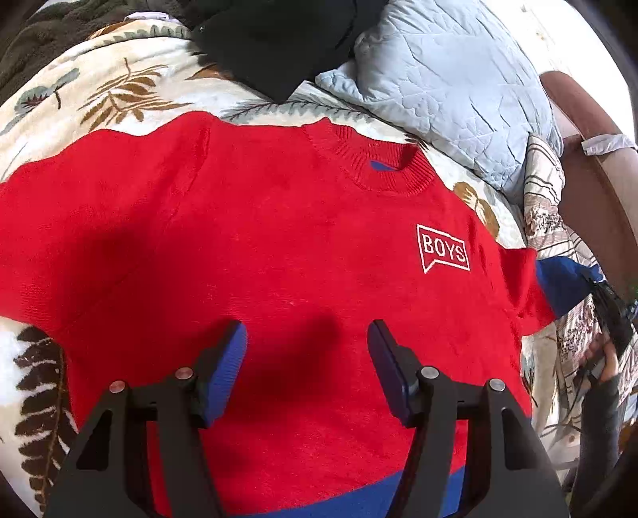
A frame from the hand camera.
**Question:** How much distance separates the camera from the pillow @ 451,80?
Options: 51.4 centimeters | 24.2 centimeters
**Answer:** 24.2 centimeters

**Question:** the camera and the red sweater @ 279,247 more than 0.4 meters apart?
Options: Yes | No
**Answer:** No

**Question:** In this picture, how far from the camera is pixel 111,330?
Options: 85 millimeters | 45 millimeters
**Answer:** 85 millimeters

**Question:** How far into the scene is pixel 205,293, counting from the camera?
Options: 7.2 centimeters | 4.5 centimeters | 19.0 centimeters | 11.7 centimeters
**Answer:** 11.7 centimeters

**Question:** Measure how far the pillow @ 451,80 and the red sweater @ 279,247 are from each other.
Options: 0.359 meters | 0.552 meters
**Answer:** 0.359 meters

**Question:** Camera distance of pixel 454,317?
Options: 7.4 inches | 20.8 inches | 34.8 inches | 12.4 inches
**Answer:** 7.4 inches

